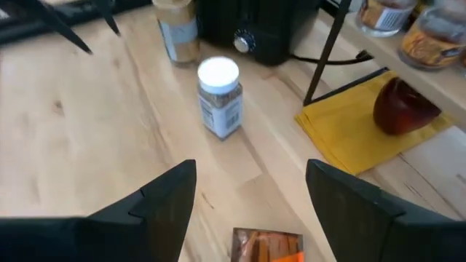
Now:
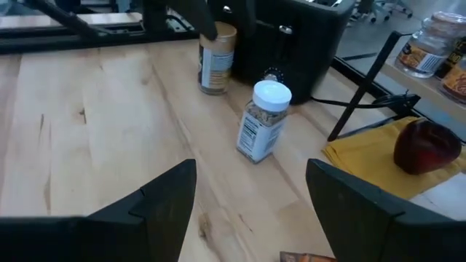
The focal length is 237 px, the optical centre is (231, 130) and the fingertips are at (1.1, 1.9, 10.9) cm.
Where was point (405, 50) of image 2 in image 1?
[363, 4]
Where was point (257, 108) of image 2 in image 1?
[205, 92]
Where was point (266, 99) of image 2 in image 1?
[210, 84]
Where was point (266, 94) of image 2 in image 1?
[209, 79]
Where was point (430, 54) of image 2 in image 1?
[388, 10]
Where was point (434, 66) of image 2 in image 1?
[395, 22]
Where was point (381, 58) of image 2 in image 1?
[341, 13]
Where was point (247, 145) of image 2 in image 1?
[210, 124]
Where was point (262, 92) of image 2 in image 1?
[205, 77]
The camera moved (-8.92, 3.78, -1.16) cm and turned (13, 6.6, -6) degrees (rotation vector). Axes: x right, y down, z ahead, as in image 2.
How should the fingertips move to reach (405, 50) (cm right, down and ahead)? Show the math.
Same point in image 1: (363, 4)
Lens distortion: small
With the camera's turn undone = (363, 4) rotated by (-13, -6.6, 6) degrees = (329, 82)
Parallax in x = 329 - 405 = -76 px
Pixels from centre = 329 - 231 = 98 px
Depth = (focal length * move right - pixels from centre * move ahead) / parallax = (237 * (-8.92) - 98 * (-1.16)) / (-76) = (-2114.04 - (-113.68)) / (-76) = -2000.36 / (-76) = 26.3 cm
Right of the camera ≈ 19.6 cm
Down from the camera ≈ -9.0 cm
From the fingertips = (right, down, depth) - fingertips = (19.6, -9.0, 26.3) - (1.1, 1.9, 10.9) = (18.5, -10.9, 15.4) cm
If I closed now, would that point be between the fingertips? no
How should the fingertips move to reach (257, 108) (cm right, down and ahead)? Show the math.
Same point in image 1: (205, 92)
Lens distortion: small
With the camera's turn undone = (205, 92) rotated by (-13, -6.6, 6) degrees = (179, 142)
Parallax in x = 179 - 257 = -78 px
Pixels from centre = 179 - 231 = -52 px
Depth = (focal length * move right - pixels from centre * move ahead) / parallax = (237 * (-8.92) - (-52) * (-1.16)) / (-78) = (-2114.04 - 60.32) / (-78) = -2174.36 / (-78) = 27.9 cm
Right of the camera = (x - centre x) * depth / focal length = (257 - 231) * 27.9 / 237 = 3.1 cm
Down from the camera = (y - centre y) * depth / focal length = (108 - 130) * 27.9 / 237 = -2.6 cm
From the fingertips = (right, down, depth) - fingertips = (3.1, -2.6, 27.9) - (1.1, 1.9, 10.9) = (2.0, -4.5, 17.0) cm
If I closed now, would that point be between the fingertips? no
